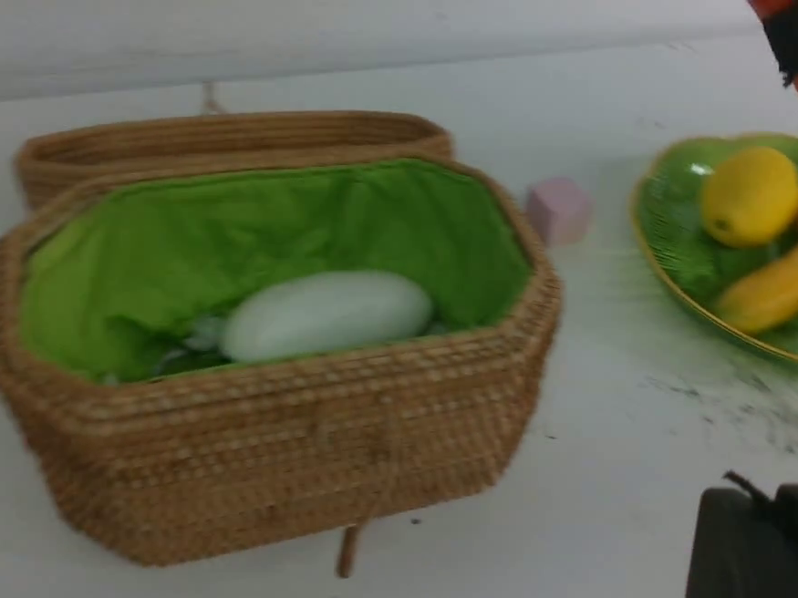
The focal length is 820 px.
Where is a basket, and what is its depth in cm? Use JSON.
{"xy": [206, 463], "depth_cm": 37.1}
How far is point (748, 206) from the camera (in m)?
0.57
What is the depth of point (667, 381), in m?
0.55
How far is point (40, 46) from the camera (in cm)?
67.7
